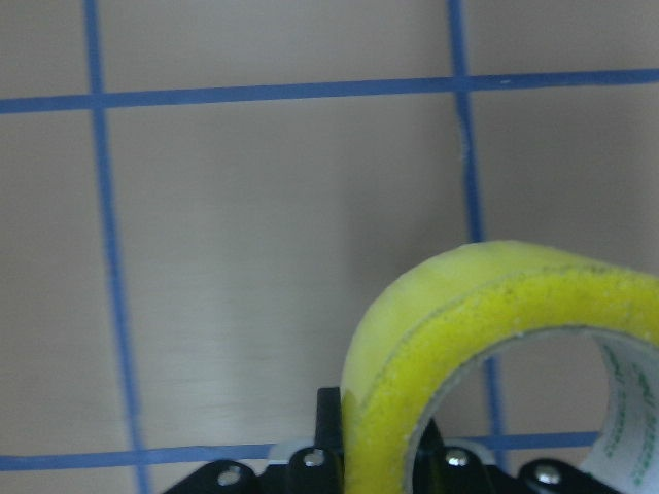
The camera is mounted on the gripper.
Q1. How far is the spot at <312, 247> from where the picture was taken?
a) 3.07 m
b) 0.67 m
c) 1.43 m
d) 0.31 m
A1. d

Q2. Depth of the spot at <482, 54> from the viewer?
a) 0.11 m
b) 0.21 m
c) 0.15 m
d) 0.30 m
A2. d

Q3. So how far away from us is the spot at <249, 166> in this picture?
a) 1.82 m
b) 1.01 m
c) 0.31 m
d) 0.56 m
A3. c

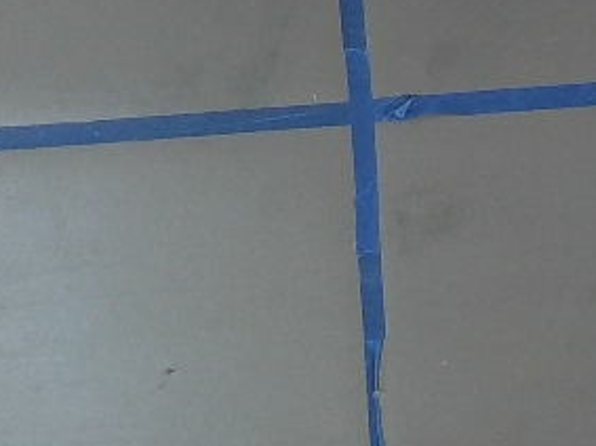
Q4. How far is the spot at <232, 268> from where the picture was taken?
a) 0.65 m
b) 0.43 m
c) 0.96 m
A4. b

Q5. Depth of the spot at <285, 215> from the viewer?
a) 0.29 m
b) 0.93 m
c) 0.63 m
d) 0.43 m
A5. d

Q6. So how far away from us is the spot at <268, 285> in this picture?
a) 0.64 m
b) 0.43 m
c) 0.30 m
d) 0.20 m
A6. b

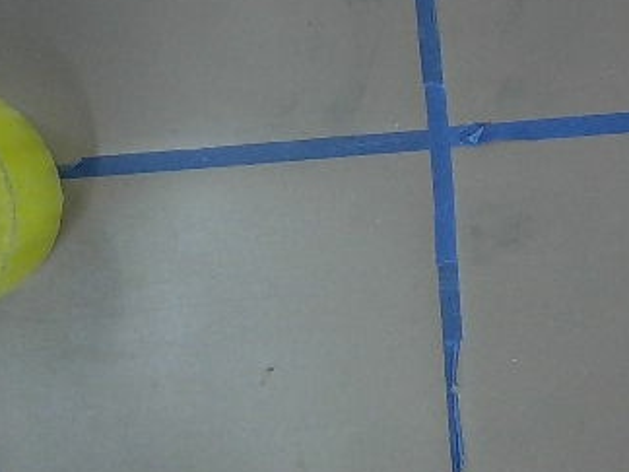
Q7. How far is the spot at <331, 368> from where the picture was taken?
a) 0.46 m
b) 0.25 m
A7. a

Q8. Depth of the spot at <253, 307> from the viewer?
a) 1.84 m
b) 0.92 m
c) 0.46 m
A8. c

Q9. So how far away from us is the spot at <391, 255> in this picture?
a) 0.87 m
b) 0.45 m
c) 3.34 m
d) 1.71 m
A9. b

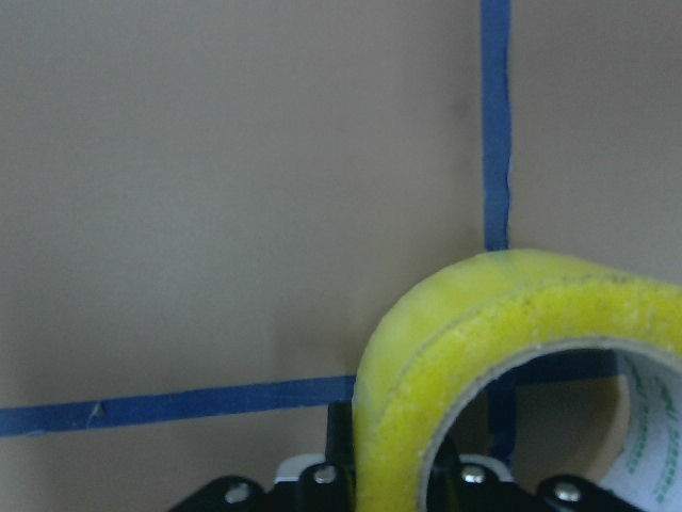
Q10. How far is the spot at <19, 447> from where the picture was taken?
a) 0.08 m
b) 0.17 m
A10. b

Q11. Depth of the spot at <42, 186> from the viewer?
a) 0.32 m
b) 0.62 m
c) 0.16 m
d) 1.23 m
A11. c

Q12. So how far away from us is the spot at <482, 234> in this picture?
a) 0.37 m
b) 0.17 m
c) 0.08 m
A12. b

